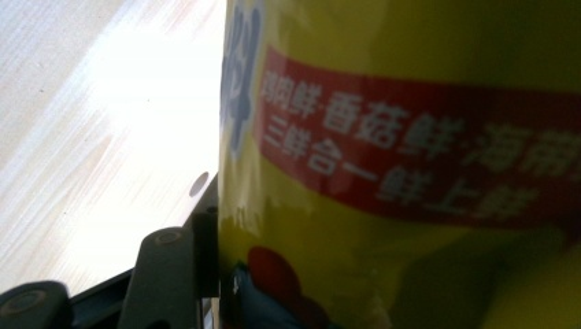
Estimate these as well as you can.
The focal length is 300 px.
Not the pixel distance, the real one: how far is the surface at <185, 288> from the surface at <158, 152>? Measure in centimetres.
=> about 30.3 centimetres
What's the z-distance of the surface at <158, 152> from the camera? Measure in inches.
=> about 13.3 inches
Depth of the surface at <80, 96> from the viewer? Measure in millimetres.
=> about 198 millimetres
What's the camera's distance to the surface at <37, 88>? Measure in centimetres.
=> about 16.9 centimetres
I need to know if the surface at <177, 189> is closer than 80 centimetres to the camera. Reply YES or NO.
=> YES
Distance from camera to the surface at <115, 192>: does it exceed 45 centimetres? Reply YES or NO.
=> NO
